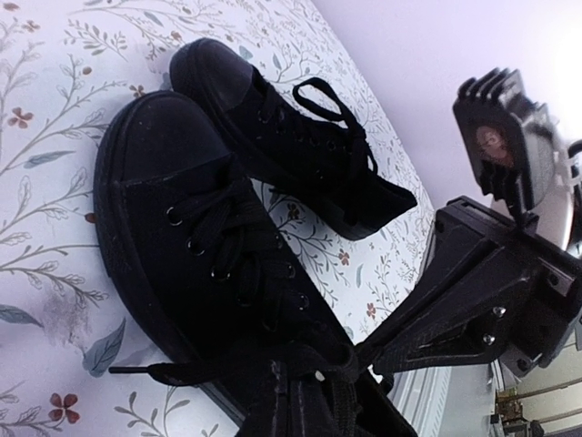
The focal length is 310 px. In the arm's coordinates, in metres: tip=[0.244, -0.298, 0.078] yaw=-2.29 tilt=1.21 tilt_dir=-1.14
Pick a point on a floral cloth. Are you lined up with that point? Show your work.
Floral cloth: at (77, 58)
Where the gripper would land if it went straight down: (229, 374)
Error right in the image ≈ -0.118 m
Error up in the image ≈ 0.157 m
Image right, in the arm's axes = (cos(yaw), sin(yaw)) = (cos(-2.29), sin(-2.29)) = (-0.659, -0.752)
Image up, in the arm's axes = (-sin(yaw), cos(yaw)) = (0.752, -0.659)
Move = error right × image right + error up × image up = -0.118 × (-0.659, -0.752) + 0.157 × (0.752, -0.659) = (0.196, -0.015) m
New position = tip + move = (0.244, -0.298) + (0.196, -0.015) = (0.440, -0.313) m
Distance to move = √(0.196² + (-0.015)²) = 0.197 m
Lined up (within 0.02 m)? 0.197 ≥ 0.02, so no
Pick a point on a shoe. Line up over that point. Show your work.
Shoe: at (314, 159)
Where the gripper would land if it went straight down: (229, 374)
Error right in the image ≈ 0.058 m
Error up in the image ≈ 0.151 m
Image right, in the arm's axes = (cos(yaw), sin(yaw)) = (cos(-2.29), sin(-2.29)) = (-0.659, -0.752)
Image up, in the arm's axes = (-sin(yaw), cos(yaw)) = (0.752, -0.659)
Move = error right × image right + error up × image up = 0.058 × (-0.659, -0.752) + 0.151 × (0.752, -0.659) = (0.075, -0.143) m
New position = tip + move = (0.244, -0.298) + (0.075, -0.143) = (0.319, -0.441) m
Distance to move = √(0.075² + (-0.143)²) = 0.161 m
Lined up before moving (within 0.02 m)? 0.161 ≥ 0.02, so no
